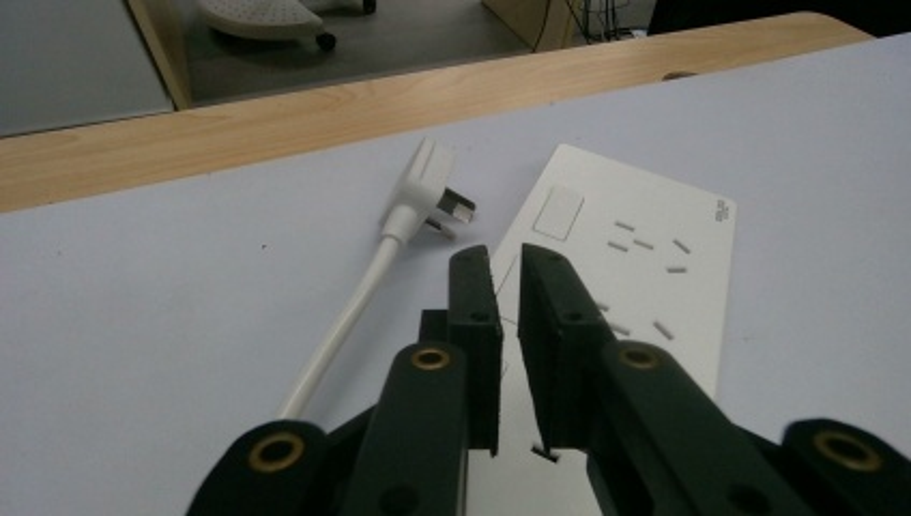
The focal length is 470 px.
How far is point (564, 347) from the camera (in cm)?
7.5
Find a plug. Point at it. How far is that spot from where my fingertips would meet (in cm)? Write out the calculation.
Where the fingertips would meet: pixel (495, 289), depth ~ 11.4 cm
Plug: pixel (422, 194), depth ~ 18.8 cm
Ahead = object depth - fingertip depth = 18.8 - 11.4 = 7.4 cm
Right of the fingertips ~ -2.3 cm
Down from the fingertips ~ -3.3 cm
Total distance = sqrt(ahead**2 + right**2 + down**2) = sqrt(7.4**2 + (-2.3)**2 + (-3.3)**2) = 8.4 cm
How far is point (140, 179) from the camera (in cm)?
25.8
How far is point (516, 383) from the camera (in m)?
0.138
